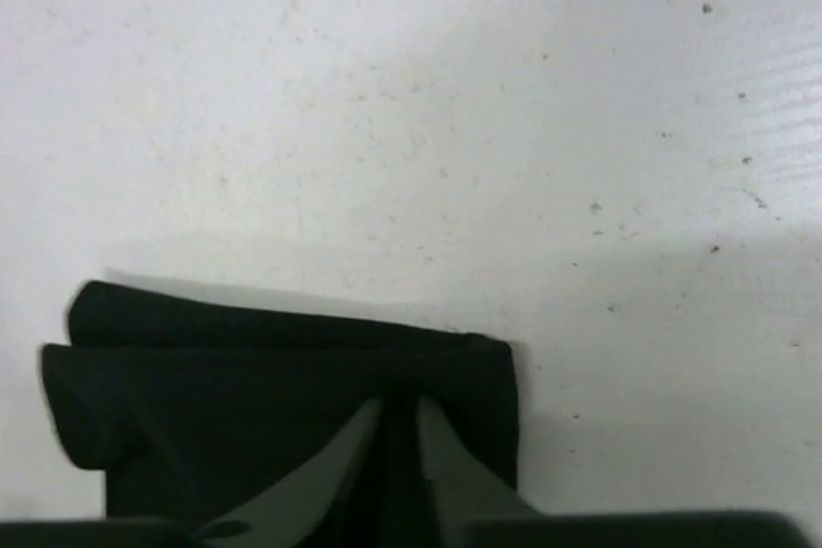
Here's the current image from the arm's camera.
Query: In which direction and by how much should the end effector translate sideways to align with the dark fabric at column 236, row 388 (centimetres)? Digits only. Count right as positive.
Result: -5.3
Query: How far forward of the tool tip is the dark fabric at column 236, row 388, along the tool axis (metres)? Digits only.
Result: 0.028
